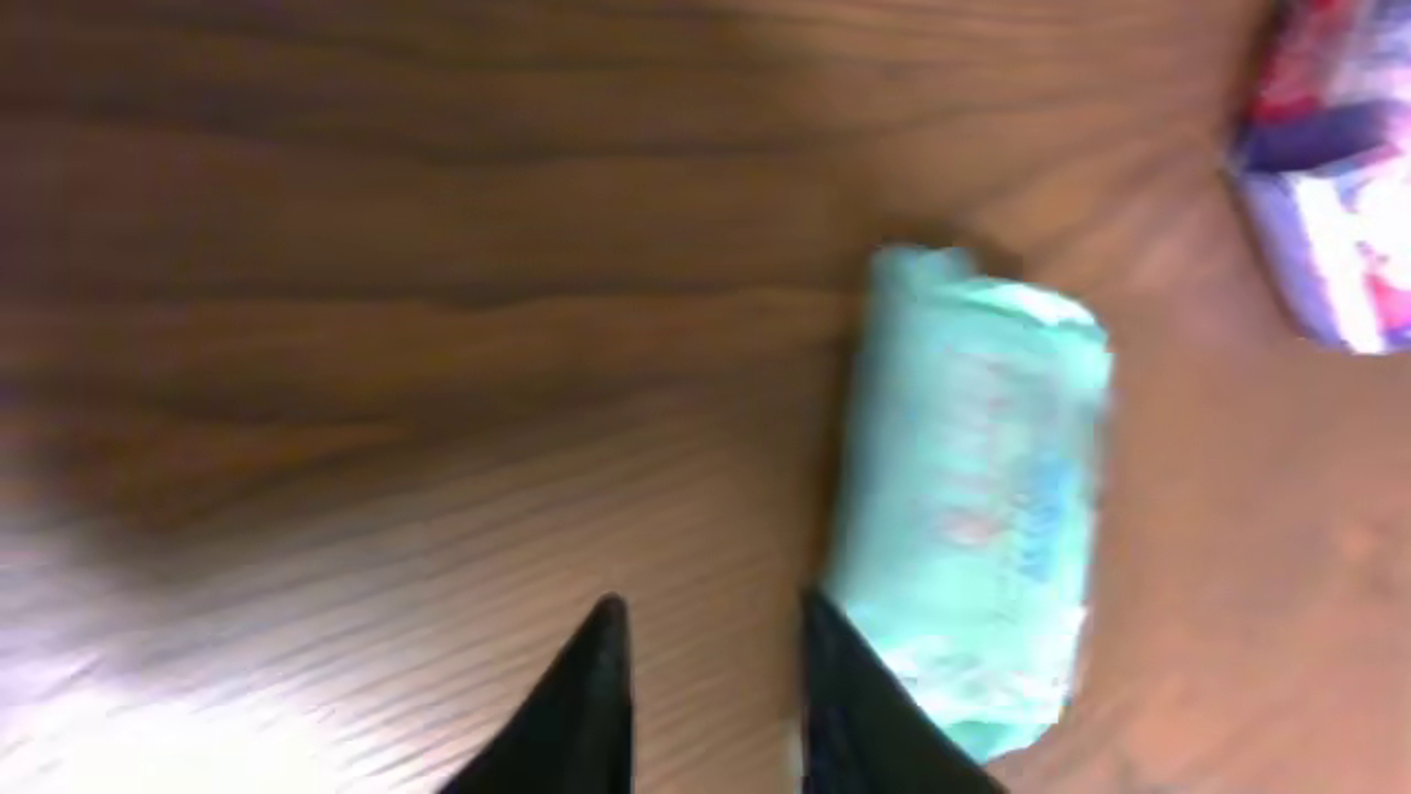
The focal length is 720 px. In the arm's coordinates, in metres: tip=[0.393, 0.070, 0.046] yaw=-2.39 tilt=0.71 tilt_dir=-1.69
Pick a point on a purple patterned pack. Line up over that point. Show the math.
Purple patterned pack: at (1337, 177)
Going straight down, the gripper lands at: (551, 576)
Offset right in the picture ~ 0.309 m
Offset up in the picture ~ 0.124 m
Picture right, in the arm's axes = (cos(yaw), sin(yaw)) = (cos(-2.39), sin(-2.39)) = (-0.731, -0.683)
Picture up, in the arm's axes = (-sin(yaw), cos(yaw)) = (0.683, -0.731)
Move = offset right * picture right + offset up * picture up = 0.309 * (-0.731, -0.683) + 0.124 * (0.683, -0.731) = (-0.141, -0.302) m
Goal = tip + move = (0.393, 0.070) + (-0.141, -0.302) = (0.252, -0.232) m
Distance to move = sqrt((-0.141)**2 + (-0.302)**2) = 0.333 m
Lined up before the move (within 0.02 m)? 0.333 >= 0.02, so no
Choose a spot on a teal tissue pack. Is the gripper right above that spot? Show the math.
Teal tissue pack: at (971, 486)
Going straight down, the gripper lands at: (551, 576)
Offset right in the picture ~ 0.099 m
Offset up in the picture ~ 0.014 m
Picture right, in the arm's axes = (cos(yaw), sin(yaw)) = (cos(-2.39), sin(-2.39)) = (-0.731, -0.683)
Picture up, in the arm's axes = (-sin(yaw), cos(yaw)) = (0.683, -0.731)
Move = offset right * picture right + offset up * picture up = 0.099 * (-0.731, -0.683) + 0.014 * (0.683, -0.731) = (-0.063, -0.078) m
Goal = tip + move = (0.393, 0.070) + (-0.063, -0.078) = (0.330, -0.008) m
Distance to move = sqrt((-0.063)**2 + (-0.078)**2) = 0.100 m
Lined up (within 0.02 m)? 0.100 >= 0.02, so no
